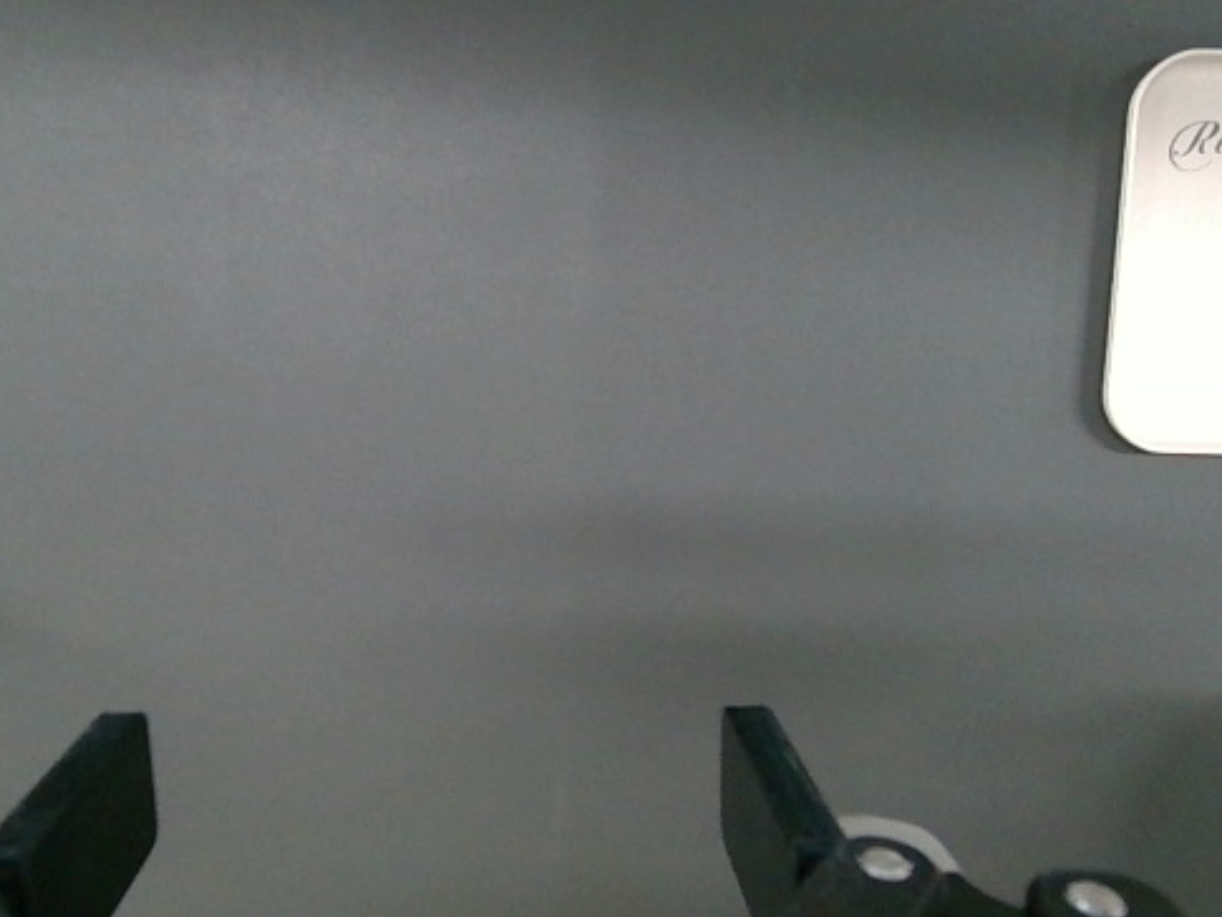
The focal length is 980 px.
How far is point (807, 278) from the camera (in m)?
0.548
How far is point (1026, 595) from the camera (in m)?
0.568
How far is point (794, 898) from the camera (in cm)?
10.2
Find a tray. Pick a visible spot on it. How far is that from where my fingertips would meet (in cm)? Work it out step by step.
Where the fingertips would meet: at (440, 772), depth: about 16.4 cm
Tray: at (1210, 265), depth: about 54.5 cm
Forward = object depth - fingertip depth = 54.5 - 16.4 = 38.1 cm
Right of the fingertips: about 40.9 cm
Down from the fingertips: about -14.0 cm
Total distance = sqrt(forward^2 + right^2 + down^2) = sqrt(38.1^2 + 40.9^2 + (-14.0)^2) = 57.6 cm
